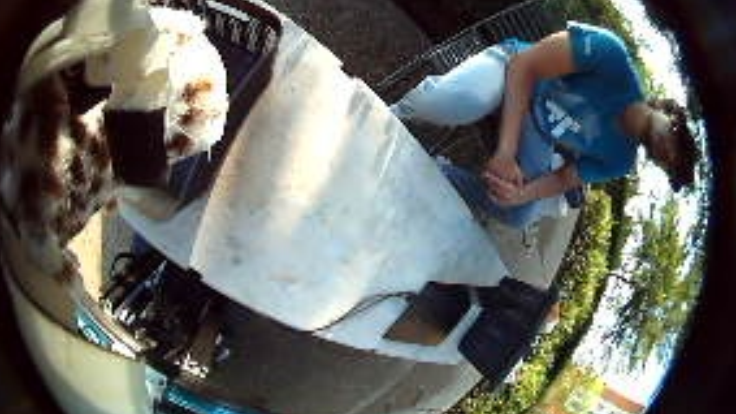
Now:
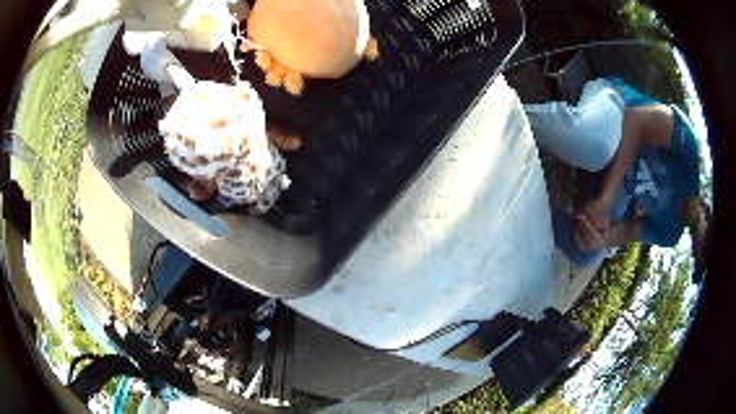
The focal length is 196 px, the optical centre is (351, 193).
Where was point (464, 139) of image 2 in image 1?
[306, 124]
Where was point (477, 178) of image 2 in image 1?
[328, 151]
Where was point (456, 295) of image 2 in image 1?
[356, 264]
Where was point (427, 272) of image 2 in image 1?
[309, 239]
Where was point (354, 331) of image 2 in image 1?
[270, 309]
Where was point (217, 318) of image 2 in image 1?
[163, 310]
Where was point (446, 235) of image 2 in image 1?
[312, 202]
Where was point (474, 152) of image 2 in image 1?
[319, 132]
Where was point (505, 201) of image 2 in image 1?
[371, 168]
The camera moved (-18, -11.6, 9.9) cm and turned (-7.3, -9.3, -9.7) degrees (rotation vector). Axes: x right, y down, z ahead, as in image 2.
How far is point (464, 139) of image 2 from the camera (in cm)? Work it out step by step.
Match in image 1: (306, 124)
Lens distortion: too large to triangulate
Estimated depth ≈ 27.8 cm
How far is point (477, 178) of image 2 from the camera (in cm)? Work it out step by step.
Match in image 1: (328, 151)
Lens distortion: too large to triangulate
Estimated depth ≈ 30.3 cm
